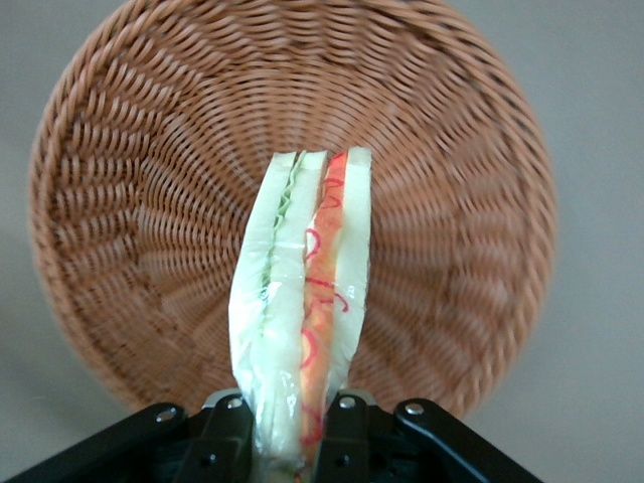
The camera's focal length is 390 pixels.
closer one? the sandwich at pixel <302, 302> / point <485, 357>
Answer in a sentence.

Between point <485, 357> and the sandwich at pixel <302, 302>, the nearer to the camera turns out to be the sandwich at pixel <302, 302>.

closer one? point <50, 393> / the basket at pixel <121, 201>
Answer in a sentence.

Between the basket at pixel <121, 201> and point <50, 393>, the nearer to the camera turns out to be the basket at pixel <121, 201>.

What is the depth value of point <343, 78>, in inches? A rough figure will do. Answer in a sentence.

The camera is separated from point <343, 78> by 9 in.

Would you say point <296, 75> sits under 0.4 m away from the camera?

yes

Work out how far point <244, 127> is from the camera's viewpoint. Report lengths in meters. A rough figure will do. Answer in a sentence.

Measured from the camera, point <244, 127> is 0.25 m away.

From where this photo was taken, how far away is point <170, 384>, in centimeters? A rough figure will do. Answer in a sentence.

The camera is separated from point <170, 384> by 26 cm.

